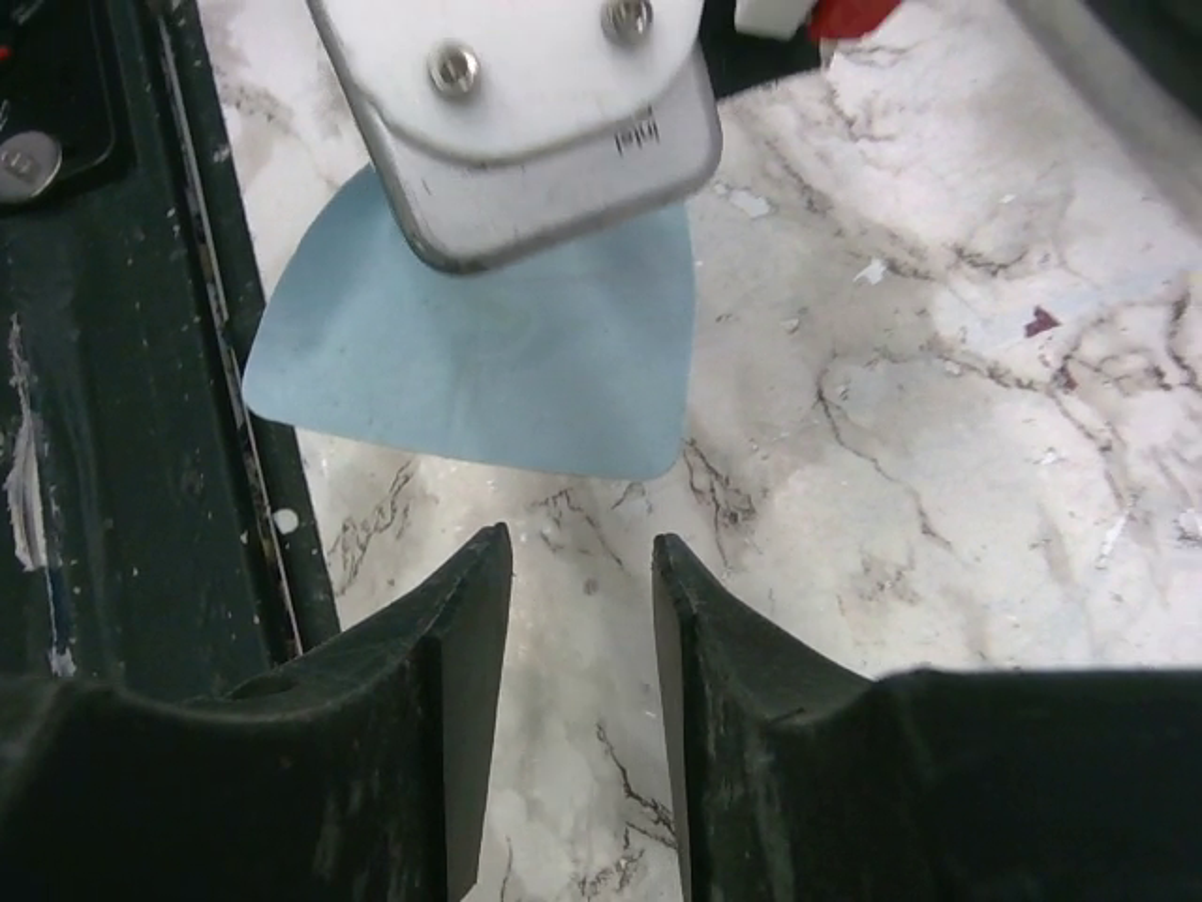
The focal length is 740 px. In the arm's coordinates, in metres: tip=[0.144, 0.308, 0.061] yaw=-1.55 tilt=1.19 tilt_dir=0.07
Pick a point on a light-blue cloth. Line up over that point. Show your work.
Light-blue cloth: at (545, 361)
Spot straight below the gripper: (612, 587)
Error right in the image ≈ -0.019 m
Error up in the image ≈ 0.065 m
Image right, in the arm's axes = (cos(yaw), sin(yaw)) = (cos(-1.55), sin(-1.55)) = (0.021, -1.000)
Image up, in the arm's axes = (-sin(yaw), cos(yaw)) = (1.000, 0.021)
Move = error right * image right + error up * image up = -0.019 * (0.021, -1.000) + 0.065 * (1.000, 0.021) = (0.065, 0.020) m
New position = tip + move = (0.144, 0.308) + (0.065, 0.020) = (0.209, 0.328) m
Length of the move = sqrt(0.065^2 + 0.020^2) = 0.068 m
Lined up before the move (within 0.02 m)? 0.068 >= 0.02, so no
